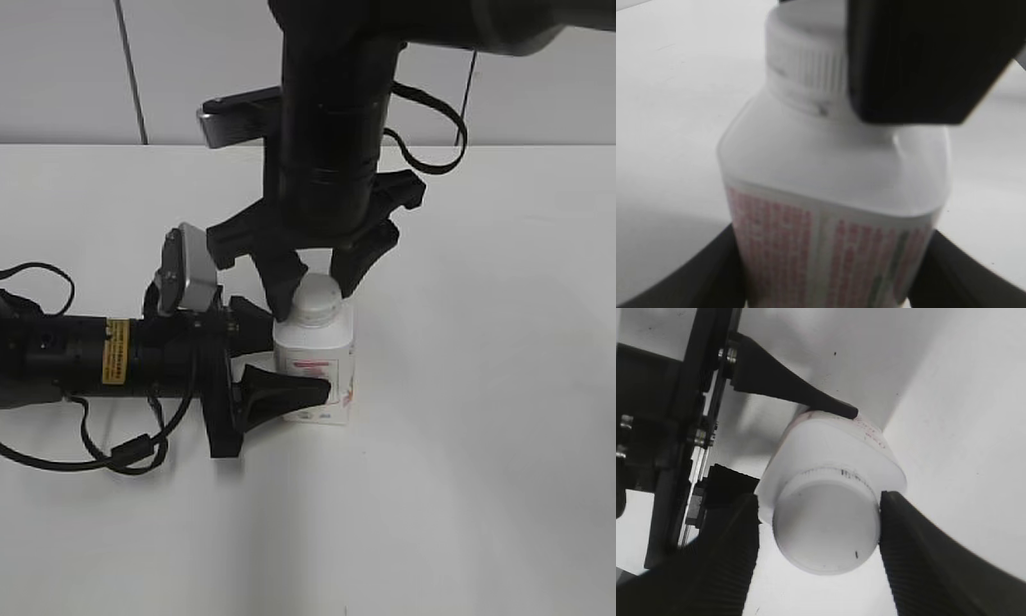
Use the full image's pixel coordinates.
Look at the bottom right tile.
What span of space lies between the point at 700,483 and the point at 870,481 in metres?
0.089

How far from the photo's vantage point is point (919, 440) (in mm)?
223

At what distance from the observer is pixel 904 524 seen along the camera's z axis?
0.093 m

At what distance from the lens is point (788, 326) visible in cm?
20.1

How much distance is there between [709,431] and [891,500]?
8.5 centimetres

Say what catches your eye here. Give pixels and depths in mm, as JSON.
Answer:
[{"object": "small round white screw cap", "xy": [826, 530], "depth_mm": 111}]

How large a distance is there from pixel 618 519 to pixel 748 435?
13.0 centimetres

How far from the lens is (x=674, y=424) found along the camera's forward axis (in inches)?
4.96

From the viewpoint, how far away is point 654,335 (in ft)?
0.669

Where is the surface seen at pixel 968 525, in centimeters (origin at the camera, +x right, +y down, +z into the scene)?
(11.2, 5.8, 24.4)

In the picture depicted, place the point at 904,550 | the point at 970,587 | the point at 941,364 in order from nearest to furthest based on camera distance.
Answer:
1. the point at 970,587
2. the point at 904,550
3. the point at 941,364

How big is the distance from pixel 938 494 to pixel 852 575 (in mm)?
99

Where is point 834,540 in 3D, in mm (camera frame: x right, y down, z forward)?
(4, 32, 112)

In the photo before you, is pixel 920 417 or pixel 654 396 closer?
pixel 654 396

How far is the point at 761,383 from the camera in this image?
147mm

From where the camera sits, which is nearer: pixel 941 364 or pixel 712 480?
pixel 712 480

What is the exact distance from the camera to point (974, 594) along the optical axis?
0.201 ft

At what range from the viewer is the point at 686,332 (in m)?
0.203
